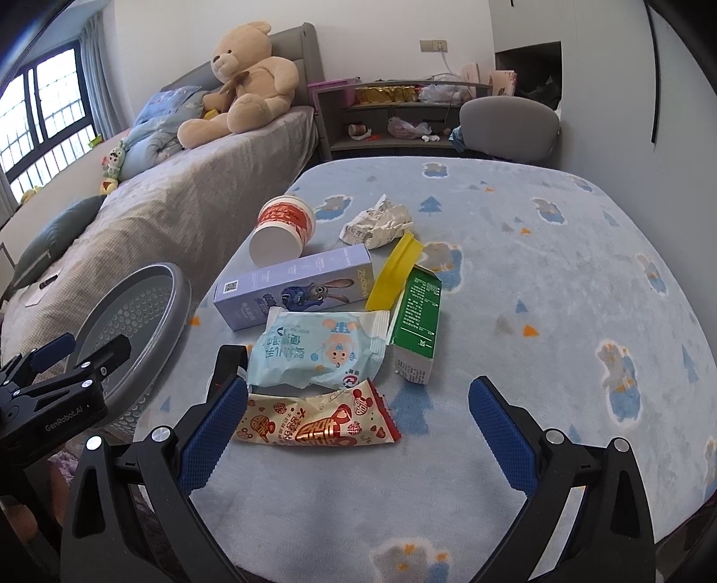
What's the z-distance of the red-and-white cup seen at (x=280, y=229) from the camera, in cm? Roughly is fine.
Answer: I'd say 25 centimetres.
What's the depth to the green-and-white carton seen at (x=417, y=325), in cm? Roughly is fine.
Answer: Somewhere near 18 centimetres.
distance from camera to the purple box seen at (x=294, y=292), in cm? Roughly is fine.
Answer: Somewhere near 24 centimetres.
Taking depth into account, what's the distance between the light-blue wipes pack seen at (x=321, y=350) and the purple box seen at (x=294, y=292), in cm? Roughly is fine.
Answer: The distance is about 7 centimetres.
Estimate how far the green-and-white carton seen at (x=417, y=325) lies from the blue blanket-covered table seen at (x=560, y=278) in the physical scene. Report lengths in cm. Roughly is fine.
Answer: That's roughly 20 centimetres.
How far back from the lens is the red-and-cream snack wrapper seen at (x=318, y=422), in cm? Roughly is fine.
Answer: Depth: 17 centimetres.
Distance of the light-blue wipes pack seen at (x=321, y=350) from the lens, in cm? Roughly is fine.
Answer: It's about 20 centimetres away.
